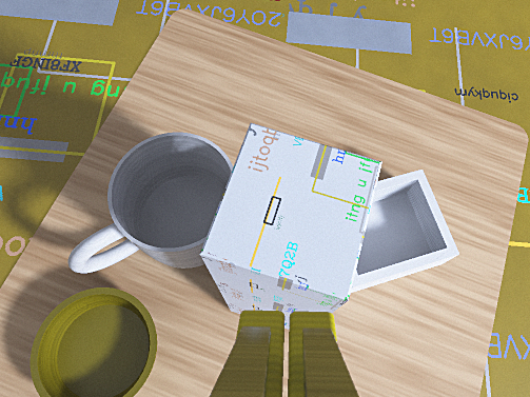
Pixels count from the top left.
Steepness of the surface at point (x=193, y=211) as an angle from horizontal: 0 deg
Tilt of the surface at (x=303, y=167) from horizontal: 0 deg
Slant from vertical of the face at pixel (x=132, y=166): 1 deg
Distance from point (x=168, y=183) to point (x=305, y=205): 201 mm
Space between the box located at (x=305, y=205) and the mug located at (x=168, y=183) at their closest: 12 mm
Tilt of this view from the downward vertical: 19 deg
